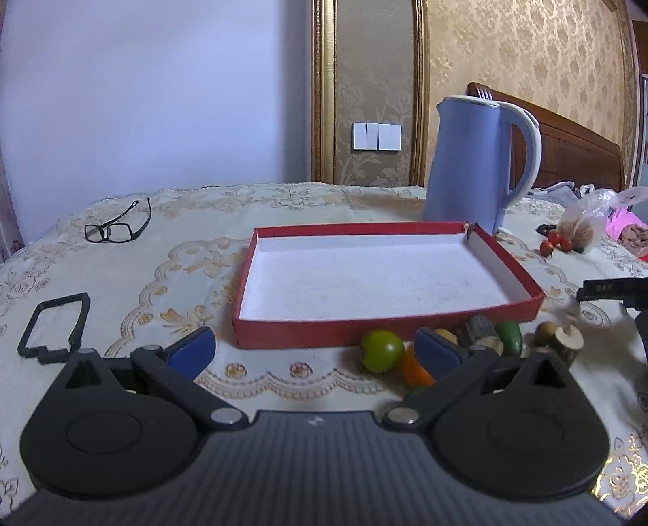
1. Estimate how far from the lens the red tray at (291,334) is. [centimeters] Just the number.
24.0
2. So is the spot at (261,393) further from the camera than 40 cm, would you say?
no
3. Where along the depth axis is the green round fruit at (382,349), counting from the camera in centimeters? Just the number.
21.3
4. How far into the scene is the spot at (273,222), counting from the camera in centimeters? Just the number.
49.8
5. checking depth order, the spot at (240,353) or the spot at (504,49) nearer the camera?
spot at (240,353)
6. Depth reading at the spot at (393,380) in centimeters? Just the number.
21.6
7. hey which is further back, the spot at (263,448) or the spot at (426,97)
spot at (426,97)
